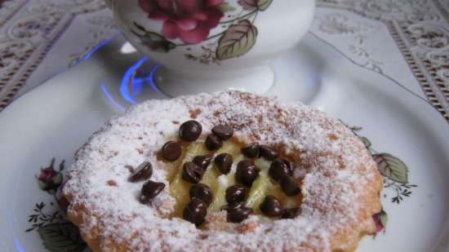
<question>Along whichever side is longest, how long is the yellow fruit filling? Reply in plain English.</question>
<answer>A ruler laid along the yellow fruit filling would read about 4.1 centimeters.</answer>
<question>please estimate depth for the chocolate chip at [195, 211]
Reply in plain English.</question>
<answer>The picture puts the chocolate chip at [195, 211] at a depth of 19.9 centimeters.</answer>
<question>Need depth of the yellow fruit filling from the camera. Reply in plain English.</question>
<answer>The distance from the camera to the yellow fruit filling is 21.3 centimeters.</answer>
